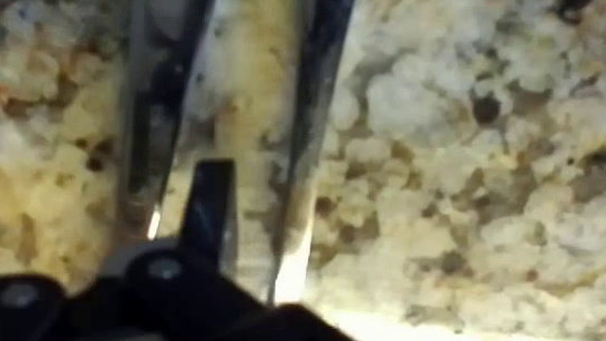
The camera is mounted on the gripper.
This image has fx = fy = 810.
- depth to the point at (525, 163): 17 centimeters.
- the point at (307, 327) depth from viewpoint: 10 centimeters.
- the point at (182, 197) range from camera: 17 centimeters.
